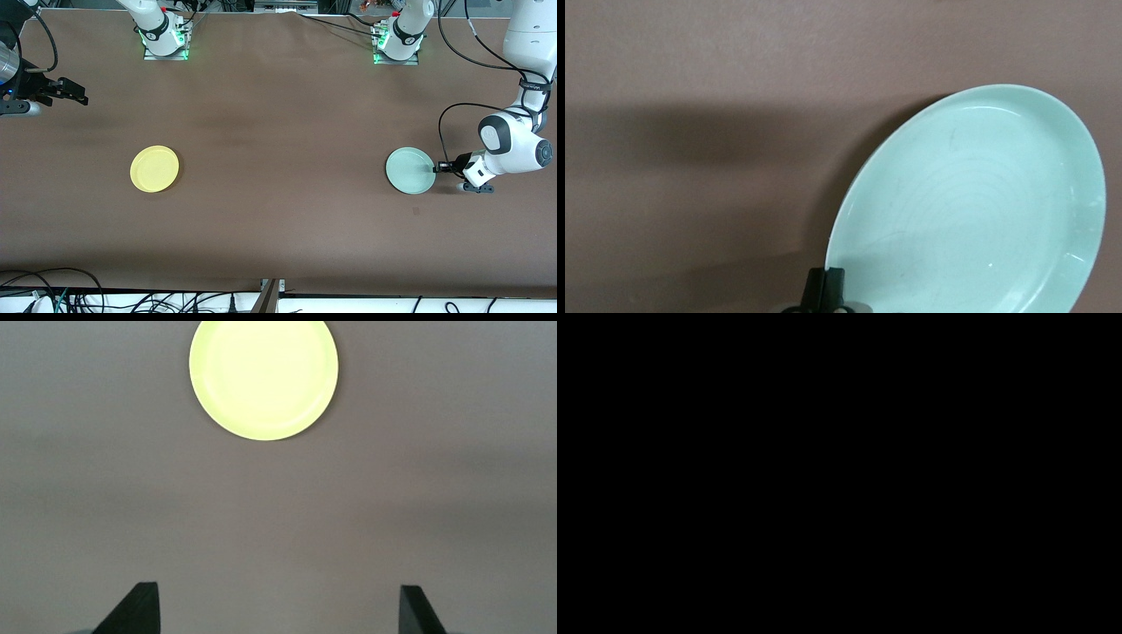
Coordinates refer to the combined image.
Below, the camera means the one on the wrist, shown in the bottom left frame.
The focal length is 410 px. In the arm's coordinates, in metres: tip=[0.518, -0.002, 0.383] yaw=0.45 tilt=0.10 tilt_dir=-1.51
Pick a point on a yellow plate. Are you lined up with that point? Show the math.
Yellow plate: at (264, 364)
Going straight down, the gripper lands at: (310, 431)
Error right in the picture ≈ -0.058 m
Error up in the picture ≈ 0.087 m
Picture right, in the arm's axes = (cos(yaw), sin(yaw)) = (cos(0.45), sin(0.45)) = (0.900, 0.435)
Picture up, in the arm's axes = (-sin(yaw), cos(yaw)) = (-0.435, 0.900)
Move = error right · picture right + error up · picture up = -0.058 · (0.900, 0.435) + 0.087 · (-0.435, 0.900) = (-0.090, 0.053) m
Goal = tip + move = (0.518, -0.002) + (-0.090, 0.053) = (0.428, 0.051) m
Distance to move = √((-0.090)² + 0.053²) = 0.104 m
Lined up (within 0.02 m)? 0.104 ≥ 0.02, so no
